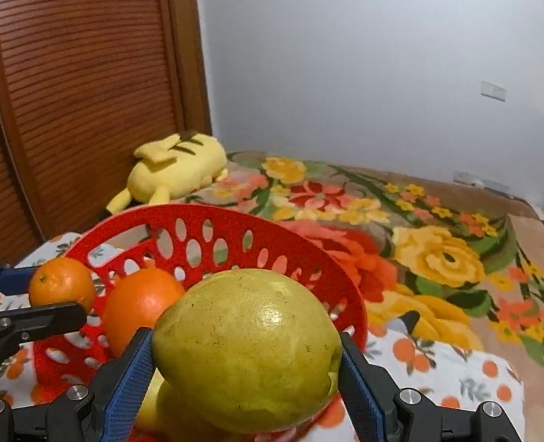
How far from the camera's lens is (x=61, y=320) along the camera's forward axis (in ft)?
0.429

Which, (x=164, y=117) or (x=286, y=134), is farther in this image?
(x=286, y=134)

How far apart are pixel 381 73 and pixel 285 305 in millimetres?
1935

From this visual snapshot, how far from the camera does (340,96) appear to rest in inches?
72.16

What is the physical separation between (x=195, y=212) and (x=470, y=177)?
6.592ft

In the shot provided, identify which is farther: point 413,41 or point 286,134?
point 286,134

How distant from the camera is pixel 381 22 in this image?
1.466m

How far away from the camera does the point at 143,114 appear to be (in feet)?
3.308

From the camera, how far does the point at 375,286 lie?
0.702m

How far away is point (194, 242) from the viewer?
33.0 cm

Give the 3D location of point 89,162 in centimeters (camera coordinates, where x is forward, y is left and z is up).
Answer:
(83.4, 56.9, 20.1)

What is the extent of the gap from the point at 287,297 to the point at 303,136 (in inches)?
82.21

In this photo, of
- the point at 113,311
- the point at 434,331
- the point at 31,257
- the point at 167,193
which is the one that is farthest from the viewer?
the point at 167,193

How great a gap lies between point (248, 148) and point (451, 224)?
1688mm

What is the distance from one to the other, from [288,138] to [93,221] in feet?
5.094

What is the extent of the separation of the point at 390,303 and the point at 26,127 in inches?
40.58

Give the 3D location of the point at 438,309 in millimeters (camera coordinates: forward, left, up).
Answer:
(618, -396, -194)

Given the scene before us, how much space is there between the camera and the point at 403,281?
71.2 cm

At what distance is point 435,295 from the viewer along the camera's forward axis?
0.664 m

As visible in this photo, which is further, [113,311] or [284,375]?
[113,311]

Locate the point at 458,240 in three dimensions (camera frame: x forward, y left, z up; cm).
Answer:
(85.8, -60.6, -4.7)

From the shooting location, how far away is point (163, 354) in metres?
0.094

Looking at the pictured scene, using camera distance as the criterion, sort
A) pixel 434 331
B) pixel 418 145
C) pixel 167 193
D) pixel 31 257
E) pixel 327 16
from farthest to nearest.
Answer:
pixel 418 145, pixel 327 16, pixel 167 193, pixel 434 331, pixel 31 257
